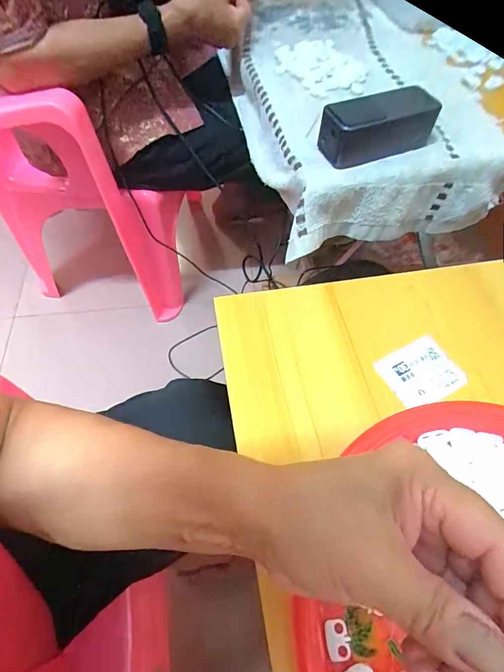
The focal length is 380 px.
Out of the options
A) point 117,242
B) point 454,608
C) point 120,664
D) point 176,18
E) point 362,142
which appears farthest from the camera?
point 117,242

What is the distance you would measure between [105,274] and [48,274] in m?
0.141

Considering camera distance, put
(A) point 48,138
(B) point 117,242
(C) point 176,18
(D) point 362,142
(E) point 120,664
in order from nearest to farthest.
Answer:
(E) point 120,664, (D) point 362,142, (C) point 176,18, (A) point 48,138, (B) point 117,242

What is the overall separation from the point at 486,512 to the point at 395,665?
0.416 feet

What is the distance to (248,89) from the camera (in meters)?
0.565

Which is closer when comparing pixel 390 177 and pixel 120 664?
pixel 120 664

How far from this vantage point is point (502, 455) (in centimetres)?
25.8

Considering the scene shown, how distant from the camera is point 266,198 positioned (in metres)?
0.870

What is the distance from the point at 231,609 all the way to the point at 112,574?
0.344 meters

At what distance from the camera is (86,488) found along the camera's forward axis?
0.217 m

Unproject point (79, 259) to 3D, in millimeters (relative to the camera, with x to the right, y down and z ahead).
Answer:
(-438, -194, 966)

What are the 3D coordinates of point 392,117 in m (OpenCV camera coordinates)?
(0.148, -0.230, 0.401)

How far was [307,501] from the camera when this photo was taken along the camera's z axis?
15.6 centimetres

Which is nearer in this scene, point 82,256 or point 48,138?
point 48,138

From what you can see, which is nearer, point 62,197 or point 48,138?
point 48,138

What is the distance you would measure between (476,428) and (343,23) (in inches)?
24.37

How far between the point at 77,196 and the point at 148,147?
0.193m

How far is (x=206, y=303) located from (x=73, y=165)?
0.397 meters

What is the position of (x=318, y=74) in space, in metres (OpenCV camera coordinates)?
(0.089, -0.349, 0.507)

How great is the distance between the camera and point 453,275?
361 mm

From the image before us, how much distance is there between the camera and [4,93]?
1.750 feet

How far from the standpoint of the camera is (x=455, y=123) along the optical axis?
46.4 centimetres

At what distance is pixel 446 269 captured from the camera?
357mm
